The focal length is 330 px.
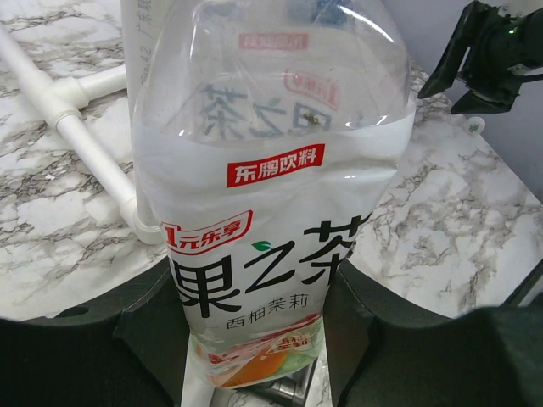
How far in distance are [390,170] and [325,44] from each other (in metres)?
0.04

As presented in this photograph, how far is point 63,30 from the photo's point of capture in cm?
43.1

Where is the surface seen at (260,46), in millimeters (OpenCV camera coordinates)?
(-3, -37, 75)

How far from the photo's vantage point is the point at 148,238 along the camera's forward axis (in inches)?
12.54

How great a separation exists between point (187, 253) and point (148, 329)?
0.02 meters

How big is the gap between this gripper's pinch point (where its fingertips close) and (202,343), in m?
0.05

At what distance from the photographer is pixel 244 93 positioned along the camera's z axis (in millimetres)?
74

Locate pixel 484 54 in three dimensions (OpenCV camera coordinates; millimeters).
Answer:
(247, -180, 387)

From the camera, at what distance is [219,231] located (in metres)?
0.08

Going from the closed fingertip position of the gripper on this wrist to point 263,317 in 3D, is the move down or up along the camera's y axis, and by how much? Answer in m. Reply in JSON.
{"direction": "down", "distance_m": 0.020}

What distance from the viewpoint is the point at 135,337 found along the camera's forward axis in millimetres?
77

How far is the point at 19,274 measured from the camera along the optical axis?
0.979 ft

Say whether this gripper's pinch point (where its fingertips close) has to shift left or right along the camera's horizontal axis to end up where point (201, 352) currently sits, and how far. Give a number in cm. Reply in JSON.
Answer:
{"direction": "left", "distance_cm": 2.2}

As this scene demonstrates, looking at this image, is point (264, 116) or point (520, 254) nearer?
point (264, 116)

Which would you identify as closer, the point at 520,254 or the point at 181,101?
the point at 181,101

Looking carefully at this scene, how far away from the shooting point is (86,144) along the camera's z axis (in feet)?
1.12

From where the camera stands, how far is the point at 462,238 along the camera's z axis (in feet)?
1.56

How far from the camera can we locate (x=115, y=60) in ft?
1.42

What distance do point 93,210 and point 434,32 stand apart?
2.190 ft

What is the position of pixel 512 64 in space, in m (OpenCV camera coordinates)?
(0.263, -0.157, 0.363)

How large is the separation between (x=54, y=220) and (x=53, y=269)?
0.162 feet

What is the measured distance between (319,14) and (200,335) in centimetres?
10.7

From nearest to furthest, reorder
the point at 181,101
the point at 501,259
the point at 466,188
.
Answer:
the point at 181,101 → the point at 501,259 → the point at 466,188

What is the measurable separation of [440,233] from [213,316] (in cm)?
44.0

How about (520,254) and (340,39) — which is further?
(520,254)

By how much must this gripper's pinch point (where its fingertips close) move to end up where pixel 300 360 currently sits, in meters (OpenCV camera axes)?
(0.019, 0.052, 0.004)

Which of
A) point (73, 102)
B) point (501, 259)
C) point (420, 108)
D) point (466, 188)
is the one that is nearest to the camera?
point (73, 102)
